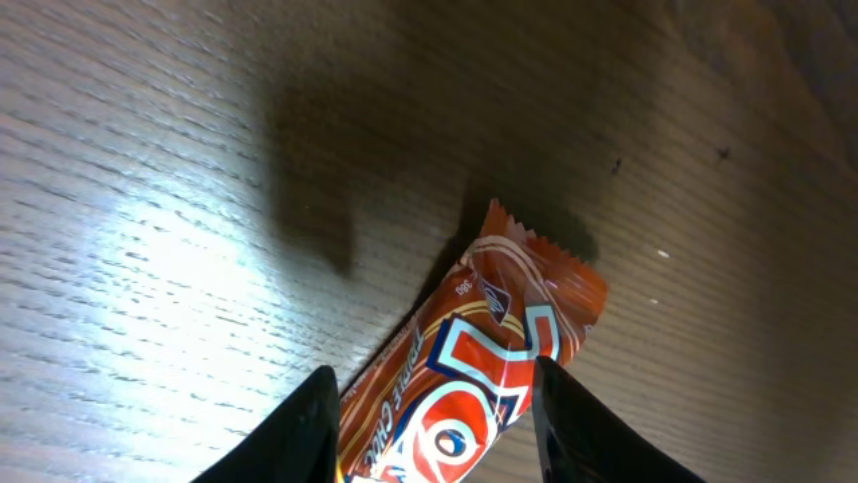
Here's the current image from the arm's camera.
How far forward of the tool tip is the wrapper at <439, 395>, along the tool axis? about 12 millimeters
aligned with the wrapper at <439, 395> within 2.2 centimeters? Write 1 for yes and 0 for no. 1
